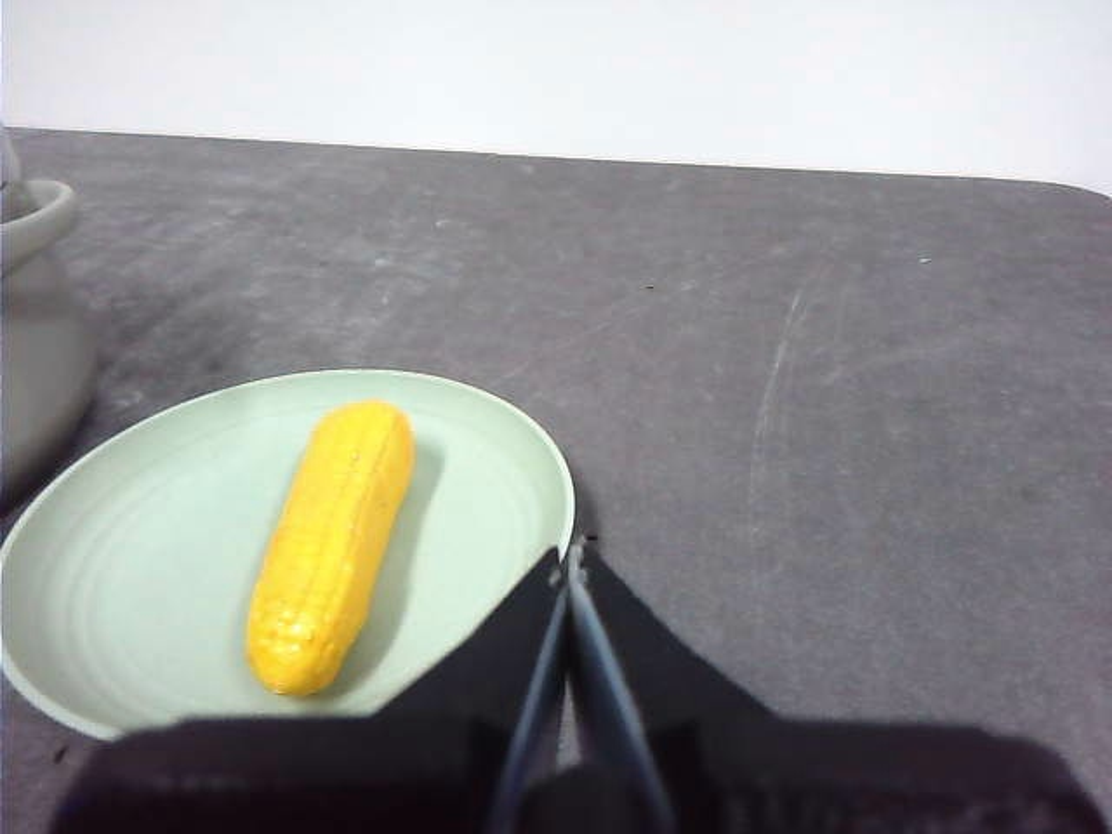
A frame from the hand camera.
Q1. Would rotating the camera to the left push the corn further from the centre of view?
A1. no

Q2. To look directly at the corn, should a person sharing the camera's viewpoint turn right or left?
A2. left

